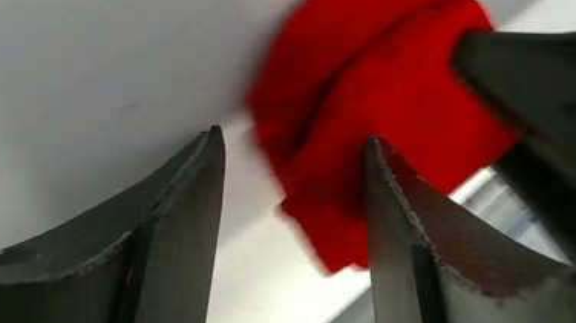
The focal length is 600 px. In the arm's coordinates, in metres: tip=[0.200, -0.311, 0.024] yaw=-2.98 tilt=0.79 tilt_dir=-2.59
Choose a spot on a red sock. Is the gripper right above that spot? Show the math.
Red sock: at (357, 66)
Going straight down, the gripper lands at: (264, 123)
Offset right in the image ≈ 0.025 m
Offset up in the image ≈ 0.011 m
Image right, in the arm's axes = (cos(yaw), sin(yaw)) = (cos(-2.98), sin(-2.98)) = (-0.987, -0.161)
Image up, in the arm's axes = (-sin(yaw), cos(yaw)) = (0.161, -0.987)
Move = offset right × image right + offset up × image up = 0.025 × (-0.987, -0.161) + 0.011 × (0.161, -0.987) = (-0.023, -0.015) m
Target = tip + move = (0.200, -0.311) + (-0.023, -0.015) = (0.177, -0.326) m
Length of the move = √((-0.023)² + (-0.015)²) = 0.027 m
Lined up (within 0.02 m)? 0.027 ≥ 0.02, so no
